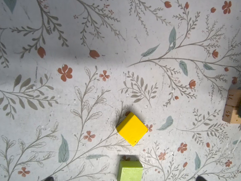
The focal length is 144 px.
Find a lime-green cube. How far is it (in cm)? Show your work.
Position in the image: (130, 174)
Opposite edges: (118, 173), (141, 176)
Apparent span = √((141 - 118)² + (176 - 173)²) = 23 px
Actual span ≈ 3.4 cm
Depth = focal length · actual span / apparent span = 144 · 3.4 / 23 = 21.3 cm
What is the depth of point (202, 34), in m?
0.20
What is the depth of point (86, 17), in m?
0.16
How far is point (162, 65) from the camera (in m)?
0.20
